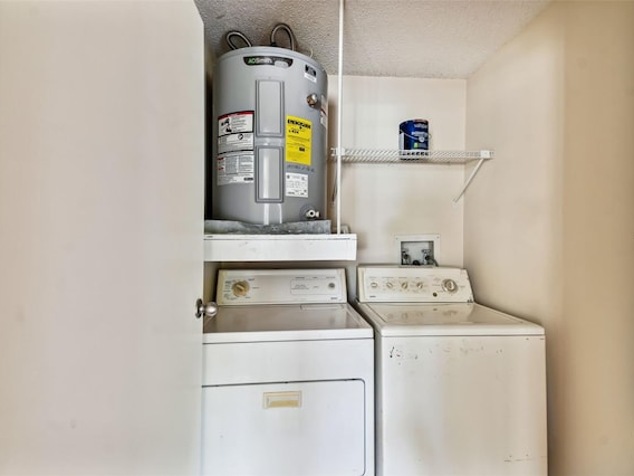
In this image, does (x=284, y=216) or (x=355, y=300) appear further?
(x=355, y=300)

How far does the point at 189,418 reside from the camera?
2.72 ft

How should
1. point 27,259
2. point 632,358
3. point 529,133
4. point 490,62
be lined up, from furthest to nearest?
1. point 490,62
2. point 529,133
3. point 632,358
4. point 27,259

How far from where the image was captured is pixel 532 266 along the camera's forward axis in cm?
117

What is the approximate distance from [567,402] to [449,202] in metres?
1.09

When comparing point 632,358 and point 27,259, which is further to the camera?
point 632,358

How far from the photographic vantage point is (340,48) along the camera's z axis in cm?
117

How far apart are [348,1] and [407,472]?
1725 mm

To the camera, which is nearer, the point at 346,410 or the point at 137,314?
the point at 137,314

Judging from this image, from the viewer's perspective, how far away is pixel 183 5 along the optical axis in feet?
2.63

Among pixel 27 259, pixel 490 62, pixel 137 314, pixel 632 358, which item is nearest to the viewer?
pixel 27 259

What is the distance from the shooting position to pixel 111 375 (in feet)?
1.64

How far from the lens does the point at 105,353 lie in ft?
1.59

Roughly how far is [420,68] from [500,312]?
134 cm

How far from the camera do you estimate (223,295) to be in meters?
1.43

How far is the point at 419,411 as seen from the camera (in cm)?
97

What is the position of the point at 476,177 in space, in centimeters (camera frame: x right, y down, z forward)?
(88, -34, 161)

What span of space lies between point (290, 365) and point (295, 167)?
750 mm

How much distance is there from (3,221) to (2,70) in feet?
0.56

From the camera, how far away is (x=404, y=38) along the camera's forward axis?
136 cm

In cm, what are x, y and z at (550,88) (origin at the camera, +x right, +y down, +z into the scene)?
(87, -55, 108)

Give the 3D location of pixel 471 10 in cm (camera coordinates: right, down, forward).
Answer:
(63, -93, 118)

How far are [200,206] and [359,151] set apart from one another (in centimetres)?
82
